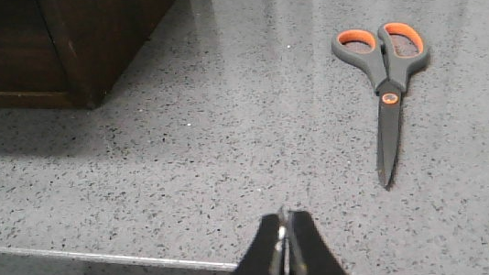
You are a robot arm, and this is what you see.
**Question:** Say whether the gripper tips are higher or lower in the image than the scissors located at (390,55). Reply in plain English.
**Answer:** The gripper tips are lower in the image.

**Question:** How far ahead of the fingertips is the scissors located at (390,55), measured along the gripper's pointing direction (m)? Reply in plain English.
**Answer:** Ignoring sideways offset, the scissors located at (390,55) are ahead of the fingertips along the approach axis by 0.261 meters.

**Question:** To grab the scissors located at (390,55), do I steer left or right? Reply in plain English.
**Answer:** Relative to the gripper, the scissors located at (390,55) are on the right.

